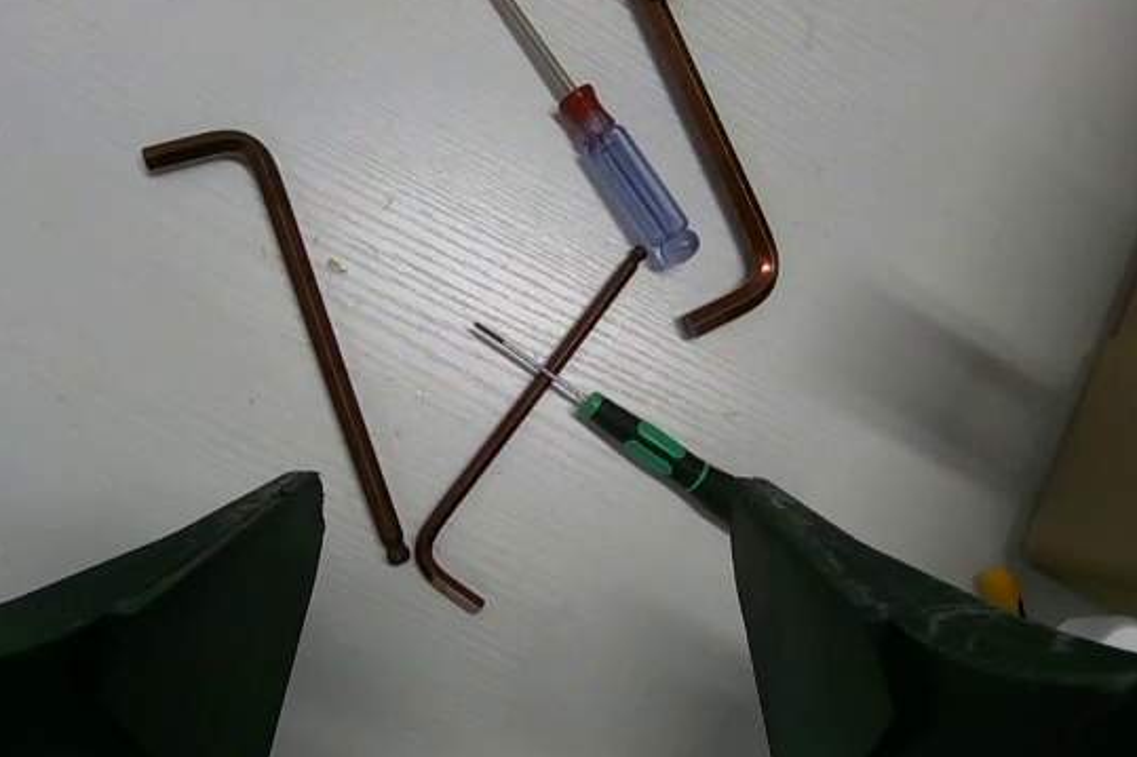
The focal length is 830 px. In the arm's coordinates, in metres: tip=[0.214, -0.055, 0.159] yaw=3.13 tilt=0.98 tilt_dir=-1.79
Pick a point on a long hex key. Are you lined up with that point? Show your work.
Long hex key: at (703, 114)
Spot straight below the gripper: (417, 470)
Gap right in the picture ≈ 0.104 m
Gap up in the picture ≈ 0.134 m
Picture right, in the arm's axes = (cos(yaw), sin(yaw)) = (cos(3.13), sin(3.13)) = (-1.000, 0.012)
Picture up, in the arm's axes = (-sin(yaw), cos(yaw)) = (-0.012, -1.000)
Move = gap right × picture right + gap up × picture up = 0.104 × (-1.000, 0.012) + 0.134 × (-0.012, -1.000) = (-0.106, -0.133) m
Target = tip + move = (0.214, -0.055) + (-0.106, -0.133) = (0.108, -0.188) m
Length of the move = √((-0.106)² + (-0.133)²) = 0.170 m
Lined up (within 0.02 m)? 0.170 ≥ 0.02, so no
